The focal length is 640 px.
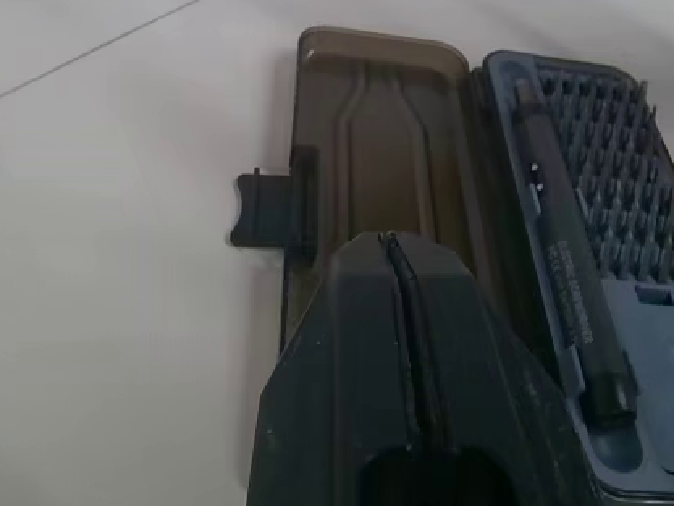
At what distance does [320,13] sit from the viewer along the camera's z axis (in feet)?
1.017

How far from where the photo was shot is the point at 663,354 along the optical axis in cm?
20.9

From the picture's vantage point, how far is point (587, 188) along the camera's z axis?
0.241 metres

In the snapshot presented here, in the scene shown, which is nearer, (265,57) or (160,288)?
(160,288)

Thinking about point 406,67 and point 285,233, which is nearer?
point 285,233

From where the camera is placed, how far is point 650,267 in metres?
0.229

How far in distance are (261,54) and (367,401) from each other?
25.0 cm

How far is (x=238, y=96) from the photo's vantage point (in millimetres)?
267

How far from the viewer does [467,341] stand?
0.222 ft

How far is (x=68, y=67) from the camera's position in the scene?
0.260m

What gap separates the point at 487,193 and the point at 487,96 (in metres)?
0.053

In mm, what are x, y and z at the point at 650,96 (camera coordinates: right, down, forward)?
(156, -78, 313)

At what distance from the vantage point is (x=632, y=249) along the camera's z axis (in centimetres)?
23.2

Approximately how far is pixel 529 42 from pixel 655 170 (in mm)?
106

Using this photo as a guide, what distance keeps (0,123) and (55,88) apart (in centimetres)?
2.7

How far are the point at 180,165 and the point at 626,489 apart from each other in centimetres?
18.0

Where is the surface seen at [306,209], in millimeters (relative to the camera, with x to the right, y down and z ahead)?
(-11, -16, 226)

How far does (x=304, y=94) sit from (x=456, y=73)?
0.074 meters

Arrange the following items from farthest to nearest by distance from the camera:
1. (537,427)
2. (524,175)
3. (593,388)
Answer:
(524,175), (593,388), (537,427)

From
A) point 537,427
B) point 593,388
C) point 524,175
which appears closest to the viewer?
point 537,427

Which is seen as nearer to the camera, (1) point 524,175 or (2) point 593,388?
(2) point 593,388

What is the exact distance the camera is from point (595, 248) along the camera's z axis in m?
0.226

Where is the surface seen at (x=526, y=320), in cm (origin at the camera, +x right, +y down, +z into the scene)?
(6.2, 2.2, 21.1)
